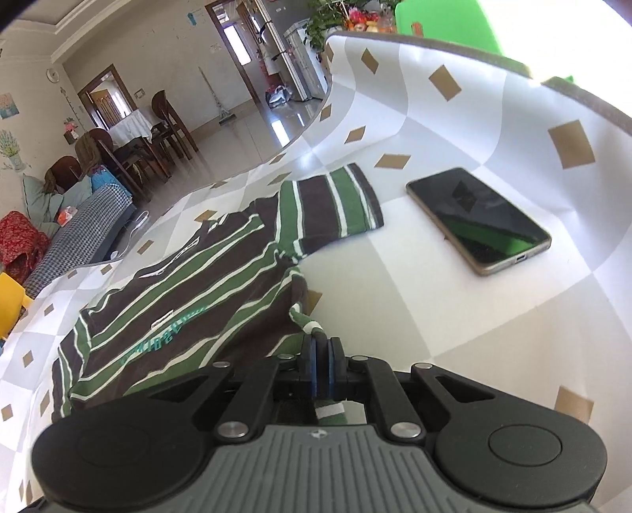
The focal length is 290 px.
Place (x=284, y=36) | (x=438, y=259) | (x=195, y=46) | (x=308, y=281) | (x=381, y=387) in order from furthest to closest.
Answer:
(x=195, y=46) → (x=284, y=36) → (x=308, y=281) → (x=438, y=259) → (x=381, y=387)

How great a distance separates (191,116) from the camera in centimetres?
388.8

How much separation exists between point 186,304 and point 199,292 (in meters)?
0.022

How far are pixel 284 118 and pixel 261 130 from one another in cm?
24.7

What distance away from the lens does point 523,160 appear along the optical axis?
247 millimetres

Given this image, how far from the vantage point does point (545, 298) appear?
16.5 cm

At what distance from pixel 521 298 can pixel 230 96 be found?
500.7cm

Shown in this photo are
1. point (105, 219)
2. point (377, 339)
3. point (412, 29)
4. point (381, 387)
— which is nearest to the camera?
point (381, 387)

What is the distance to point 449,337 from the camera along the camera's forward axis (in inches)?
7.05

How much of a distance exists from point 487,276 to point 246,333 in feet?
0.646

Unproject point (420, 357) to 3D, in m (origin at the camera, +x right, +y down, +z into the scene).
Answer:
(0.066, 0.055, 0.178)

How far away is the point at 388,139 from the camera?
0.444 meters

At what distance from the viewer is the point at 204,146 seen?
9.637ft

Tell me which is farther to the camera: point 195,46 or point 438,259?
point 195,46

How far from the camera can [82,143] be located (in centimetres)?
157.3

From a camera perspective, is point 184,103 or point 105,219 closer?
point 105,219

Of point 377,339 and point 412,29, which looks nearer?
point 377,339

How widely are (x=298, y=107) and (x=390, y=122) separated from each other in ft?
8.399

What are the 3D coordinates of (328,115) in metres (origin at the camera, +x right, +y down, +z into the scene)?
(0.024, -0.388, 0.648)

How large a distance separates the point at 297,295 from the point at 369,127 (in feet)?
1.361

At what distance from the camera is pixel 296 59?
220.6cm

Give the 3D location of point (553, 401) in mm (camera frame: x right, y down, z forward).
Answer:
(142, 77, 122)

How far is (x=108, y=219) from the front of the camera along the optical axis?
5.222 ft
